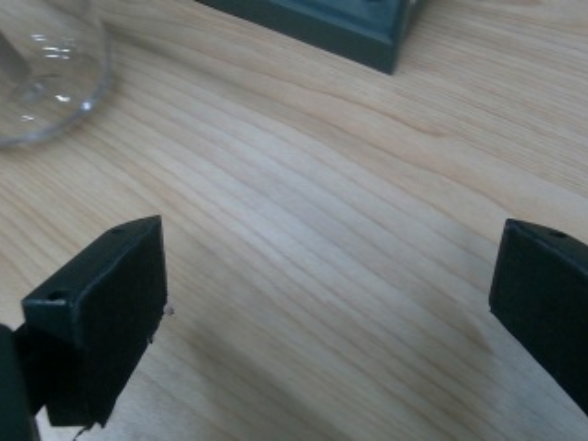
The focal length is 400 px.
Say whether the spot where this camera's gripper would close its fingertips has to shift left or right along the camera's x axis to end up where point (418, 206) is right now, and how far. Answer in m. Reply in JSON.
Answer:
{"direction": "right", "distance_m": 0.033}

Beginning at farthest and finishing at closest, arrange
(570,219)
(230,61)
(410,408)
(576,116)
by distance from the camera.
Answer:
(230,61), (576,116), (570,219), (410,408)

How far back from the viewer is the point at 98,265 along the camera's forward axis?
68 mm

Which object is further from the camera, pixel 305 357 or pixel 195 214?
pixel 195 214

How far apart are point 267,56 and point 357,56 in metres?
0.038

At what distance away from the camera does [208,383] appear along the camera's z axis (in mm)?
104

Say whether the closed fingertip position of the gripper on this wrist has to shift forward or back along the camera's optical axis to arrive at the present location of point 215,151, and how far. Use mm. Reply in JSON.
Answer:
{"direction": "forward", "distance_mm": 31}

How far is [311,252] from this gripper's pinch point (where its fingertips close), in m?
0.009

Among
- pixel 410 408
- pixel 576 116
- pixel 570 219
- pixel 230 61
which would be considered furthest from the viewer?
pixel 230 61

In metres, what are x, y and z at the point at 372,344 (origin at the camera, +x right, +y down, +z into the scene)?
(0.021, 0.033, 0.107)

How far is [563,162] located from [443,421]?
9.4 centimetres

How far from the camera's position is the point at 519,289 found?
0.275 feet

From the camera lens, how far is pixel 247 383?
0.339ft

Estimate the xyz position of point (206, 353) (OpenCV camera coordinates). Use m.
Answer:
(-0.024, 0.036, 0.107)

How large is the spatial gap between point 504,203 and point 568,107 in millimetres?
53

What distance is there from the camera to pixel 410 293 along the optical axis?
114mm

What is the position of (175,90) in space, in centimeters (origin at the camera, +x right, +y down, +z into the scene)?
(-4.8, -5.2, 16.0)

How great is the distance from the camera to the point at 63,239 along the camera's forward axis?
0.128m

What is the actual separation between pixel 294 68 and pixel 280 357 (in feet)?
0.375

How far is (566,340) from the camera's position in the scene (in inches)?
2.86

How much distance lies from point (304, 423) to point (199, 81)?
0.132 metres

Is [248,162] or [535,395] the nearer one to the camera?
[535,395]

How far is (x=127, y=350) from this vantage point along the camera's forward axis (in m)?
0.074

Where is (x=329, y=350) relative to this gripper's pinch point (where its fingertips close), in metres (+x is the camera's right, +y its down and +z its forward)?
(0.003, 0.026, -0.006)

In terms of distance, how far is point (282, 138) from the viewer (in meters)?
0.145

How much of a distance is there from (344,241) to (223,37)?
113 mm

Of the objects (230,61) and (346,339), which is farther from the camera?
(230,61)
